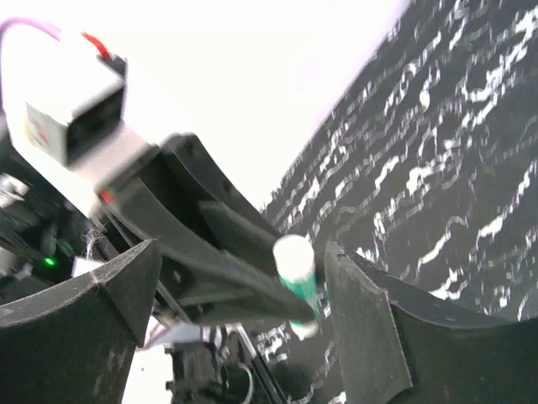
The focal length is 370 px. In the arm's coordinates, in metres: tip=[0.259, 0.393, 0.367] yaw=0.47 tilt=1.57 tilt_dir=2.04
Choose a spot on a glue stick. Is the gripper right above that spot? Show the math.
Glue stick: at (292, 247)
Where the gripper would land: (512, 390)
Offset right in the picture ~ -0.008 m
Offset up in the picture ~ 0.024 m
Picture right, in the arm's axes = (cos(yaw), sin(yaw)) = (cos(0.47), sin(0.47)) = (0.892, 0.453)
Picture up, in the arm's axes = (-sin(yaw), cos(yaw)) = (-0.453, 0.892)
Move = offset right * picture right + offset up * picture up = -0.008 * (0.892, 0.453) + 0.024 * (-0.453, 0.892) = (-0.018, 0.018) m
Target = tip + move = (0.259, 0.393) + (-0.018, 0.018) = (0.241, 0.411) m
Distance to move = sqrt((-0.018)**2 + 0.018**2) = 0.025 m
Lined up (within 0.02 m)? 0.025 >= 0.02, so no
